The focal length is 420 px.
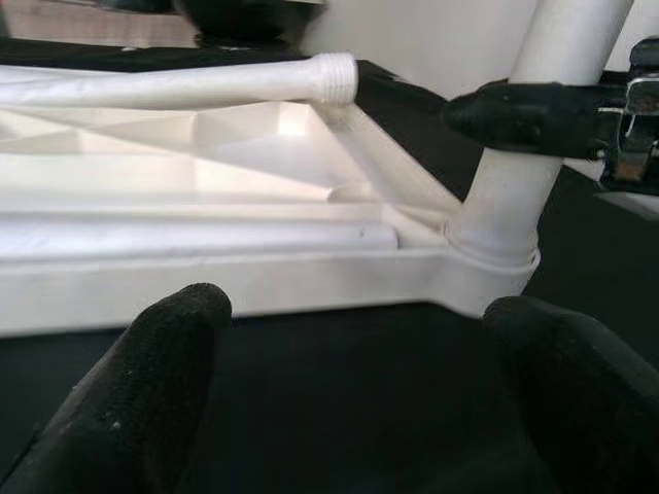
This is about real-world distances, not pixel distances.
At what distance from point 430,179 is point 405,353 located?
12.4 centimetres

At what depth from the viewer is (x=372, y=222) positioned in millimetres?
236

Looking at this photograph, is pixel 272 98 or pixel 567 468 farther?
pixel 272 98

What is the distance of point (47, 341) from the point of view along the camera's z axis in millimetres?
189

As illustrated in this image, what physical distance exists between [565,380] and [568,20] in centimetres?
15.7

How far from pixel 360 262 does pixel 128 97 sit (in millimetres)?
291

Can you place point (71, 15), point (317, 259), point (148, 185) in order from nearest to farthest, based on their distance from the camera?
1. point (317, 259)
2. point (148, 185)
3. point (71, 15)

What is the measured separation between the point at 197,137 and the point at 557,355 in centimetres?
33.8

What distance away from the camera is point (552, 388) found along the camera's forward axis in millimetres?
75

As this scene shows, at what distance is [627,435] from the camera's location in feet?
0.198

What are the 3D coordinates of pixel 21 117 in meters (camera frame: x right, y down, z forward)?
(-0.238, -0.102, 0.319)

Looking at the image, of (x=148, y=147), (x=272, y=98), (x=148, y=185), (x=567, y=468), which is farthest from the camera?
(x=272, y=98)

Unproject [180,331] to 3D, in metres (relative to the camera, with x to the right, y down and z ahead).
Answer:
(-0.027, 0.015, 0.074)

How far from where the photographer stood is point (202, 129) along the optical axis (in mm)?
362

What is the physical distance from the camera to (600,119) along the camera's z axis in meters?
0.165

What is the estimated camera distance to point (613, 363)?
0.065 meters

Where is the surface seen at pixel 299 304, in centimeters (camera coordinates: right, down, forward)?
(-1.8, 2.9, 22.3)

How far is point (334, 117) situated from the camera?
1.420ft

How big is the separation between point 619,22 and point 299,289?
180mm

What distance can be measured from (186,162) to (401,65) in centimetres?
65.2

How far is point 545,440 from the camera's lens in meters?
0.076

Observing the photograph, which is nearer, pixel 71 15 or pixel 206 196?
pixel 206 196
